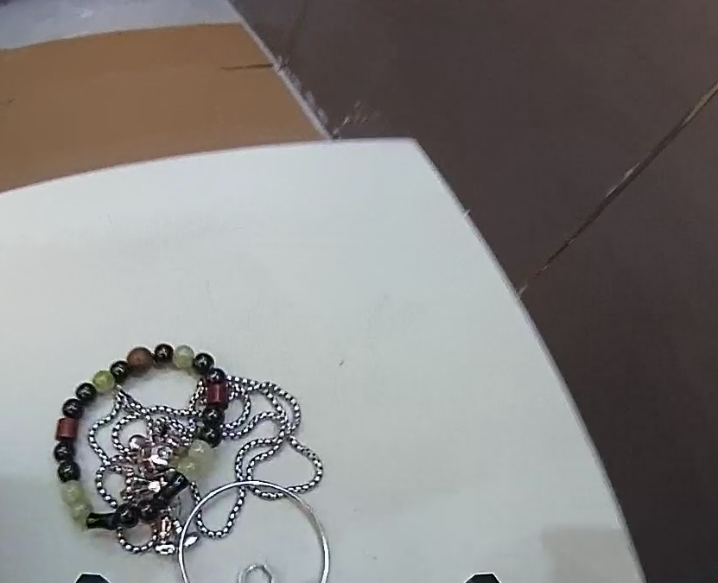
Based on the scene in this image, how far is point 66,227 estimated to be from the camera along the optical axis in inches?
7.99

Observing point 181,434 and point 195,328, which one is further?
point 195,328

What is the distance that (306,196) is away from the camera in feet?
0.84

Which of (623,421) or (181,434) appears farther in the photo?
(623,421)

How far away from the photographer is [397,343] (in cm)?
22.3

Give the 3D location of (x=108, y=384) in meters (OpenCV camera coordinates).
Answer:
(-0.086, 0.029, 0.166)

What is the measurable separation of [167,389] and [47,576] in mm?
78

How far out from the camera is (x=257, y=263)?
0.730 ft

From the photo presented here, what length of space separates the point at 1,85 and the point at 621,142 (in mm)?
1089

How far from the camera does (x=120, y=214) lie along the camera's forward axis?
0.707ft

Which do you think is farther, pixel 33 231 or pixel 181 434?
pixel 33 231

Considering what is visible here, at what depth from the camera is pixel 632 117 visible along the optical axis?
51.6 centimetres

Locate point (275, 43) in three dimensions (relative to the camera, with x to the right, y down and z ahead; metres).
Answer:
(-0.169, -0.595, 1.149)

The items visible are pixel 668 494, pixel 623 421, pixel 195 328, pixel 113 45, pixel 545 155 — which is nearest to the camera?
pixel 195 328

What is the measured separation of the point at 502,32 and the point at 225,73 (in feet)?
2.12

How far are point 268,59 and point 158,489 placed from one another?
119.0 cm

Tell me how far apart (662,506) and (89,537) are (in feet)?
2.02

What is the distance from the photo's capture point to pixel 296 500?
0.17m

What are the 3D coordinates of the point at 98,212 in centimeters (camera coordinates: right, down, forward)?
(-11.0, -4.0, 21.3)

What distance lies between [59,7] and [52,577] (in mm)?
1472

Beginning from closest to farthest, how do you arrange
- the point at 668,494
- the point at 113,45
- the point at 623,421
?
1. the point at 668,494
2. the point at 623,421
3. the point at 113,45

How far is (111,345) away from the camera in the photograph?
0.18m

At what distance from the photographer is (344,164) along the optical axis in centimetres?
27.8
